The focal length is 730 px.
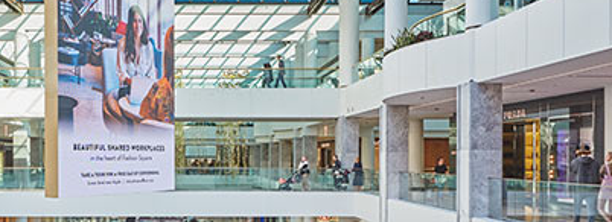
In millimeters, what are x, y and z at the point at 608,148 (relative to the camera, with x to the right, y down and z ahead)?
(6172, 798, 16169)

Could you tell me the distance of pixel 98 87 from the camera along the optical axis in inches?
263

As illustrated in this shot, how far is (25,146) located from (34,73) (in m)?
11.0

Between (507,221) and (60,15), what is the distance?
9288 millimetres

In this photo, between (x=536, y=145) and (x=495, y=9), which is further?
(x=536, y=145)

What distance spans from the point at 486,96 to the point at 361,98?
8.04 meters

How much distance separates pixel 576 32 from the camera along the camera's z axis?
1049 cm

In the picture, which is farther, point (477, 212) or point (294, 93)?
point (294, 93)

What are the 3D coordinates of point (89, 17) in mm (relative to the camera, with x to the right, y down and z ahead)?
(-2003, -865, 6505)

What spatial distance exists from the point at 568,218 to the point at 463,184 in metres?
3.63

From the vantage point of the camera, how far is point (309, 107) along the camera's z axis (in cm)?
2501

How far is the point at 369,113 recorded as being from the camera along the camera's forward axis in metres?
22.1

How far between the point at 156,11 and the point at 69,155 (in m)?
1.98

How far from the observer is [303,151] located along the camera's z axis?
115 feet

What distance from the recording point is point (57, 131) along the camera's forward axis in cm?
616

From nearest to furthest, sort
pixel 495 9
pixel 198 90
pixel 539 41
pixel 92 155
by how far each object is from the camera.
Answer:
pixel 92 155, pixel 539 41, pixel 495 9, pixel 198 90

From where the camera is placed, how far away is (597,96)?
54.8 feet

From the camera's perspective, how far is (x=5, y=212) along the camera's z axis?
842 inches

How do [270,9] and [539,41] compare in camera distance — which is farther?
[270,9]

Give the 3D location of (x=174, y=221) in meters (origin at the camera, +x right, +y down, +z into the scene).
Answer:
(-5.95, 4.96, 31.95)

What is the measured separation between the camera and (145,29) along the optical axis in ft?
24.1

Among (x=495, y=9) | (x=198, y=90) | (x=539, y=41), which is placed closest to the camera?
(x=539, y=41)

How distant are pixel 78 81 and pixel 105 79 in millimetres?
402
